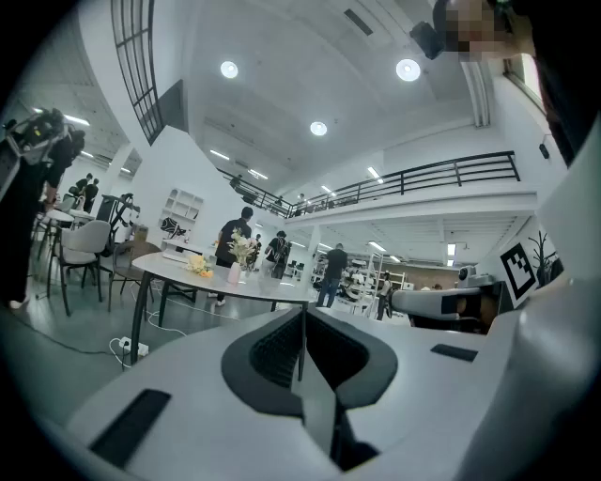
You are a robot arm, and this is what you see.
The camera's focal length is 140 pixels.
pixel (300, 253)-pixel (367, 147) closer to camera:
pixel (367, 147)
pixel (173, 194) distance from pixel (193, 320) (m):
3.16
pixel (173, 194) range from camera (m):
2.71
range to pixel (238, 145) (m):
5.95
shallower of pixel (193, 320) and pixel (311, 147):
pixel (193, 320)
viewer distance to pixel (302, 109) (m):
3.69
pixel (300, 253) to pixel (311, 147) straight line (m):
5.81
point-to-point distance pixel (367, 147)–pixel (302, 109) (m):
2.61
